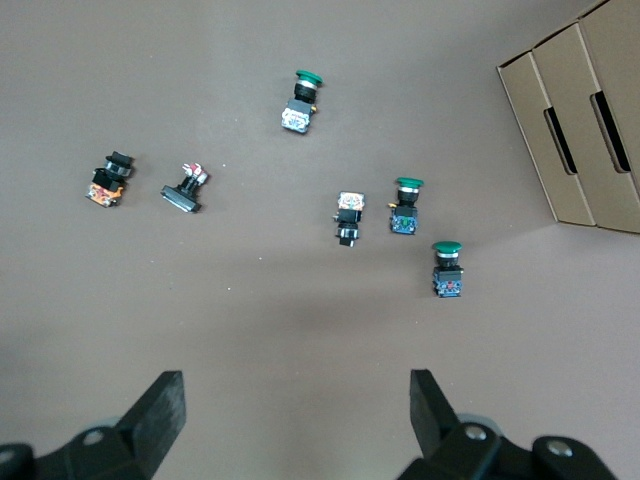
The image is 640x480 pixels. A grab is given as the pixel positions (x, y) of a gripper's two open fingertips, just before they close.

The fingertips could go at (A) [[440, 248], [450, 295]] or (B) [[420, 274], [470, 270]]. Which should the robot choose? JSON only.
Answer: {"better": "B", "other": "finger_hits_object"}

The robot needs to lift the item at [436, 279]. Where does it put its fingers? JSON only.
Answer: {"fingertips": [[426, 269], [464, 267]]}

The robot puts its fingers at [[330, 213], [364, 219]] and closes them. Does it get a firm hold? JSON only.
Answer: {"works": true}

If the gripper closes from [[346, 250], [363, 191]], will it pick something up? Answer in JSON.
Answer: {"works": true}

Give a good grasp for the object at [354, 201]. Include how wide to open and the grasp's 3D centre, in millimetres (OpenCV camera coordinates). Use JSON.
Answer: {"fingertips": [[328, 215], [365, 223]], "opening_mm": 56, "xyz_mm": [36, -32, 569]}

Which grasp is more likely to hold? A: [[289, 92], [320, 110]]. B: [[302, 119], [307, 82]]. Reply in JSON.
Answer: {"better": "A", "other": "too_narrow"}

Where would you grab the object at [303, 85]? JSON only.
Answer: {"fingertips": [[284, 97], [322, 111]]}

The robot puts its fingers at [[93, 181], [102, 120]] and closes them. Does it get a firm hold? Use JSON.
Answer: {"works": false, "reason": "finger_hits_object"}

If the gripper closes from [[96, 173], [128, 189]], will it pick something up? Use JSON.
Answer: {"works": true}

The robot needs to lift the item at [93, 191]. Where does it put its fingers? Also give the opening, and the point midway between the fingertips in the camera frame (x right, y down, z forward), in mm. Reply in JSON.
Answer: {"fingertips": [[107, 208], [121, 149]], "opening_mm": 89, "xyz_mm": [-303, -91, 560]}

